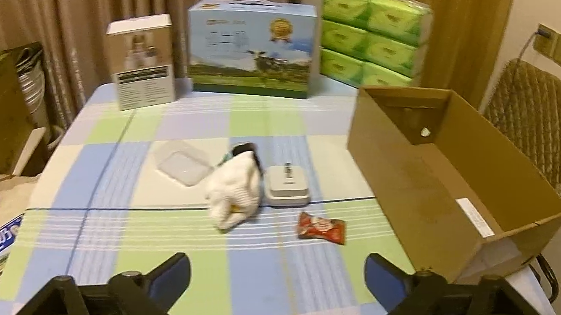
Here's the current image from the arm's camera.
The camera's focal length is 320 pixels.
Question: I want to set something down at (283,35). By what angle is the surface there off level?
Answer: 88°

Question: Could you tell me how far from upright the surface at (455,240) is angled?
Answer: 3°

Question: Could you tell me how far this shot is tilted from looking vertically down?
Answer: 52°

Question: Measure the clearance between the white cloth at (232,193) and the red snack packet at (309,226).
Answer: 2.3 inches

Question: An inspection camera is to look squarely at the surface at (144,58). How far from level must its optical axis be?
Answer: 0°

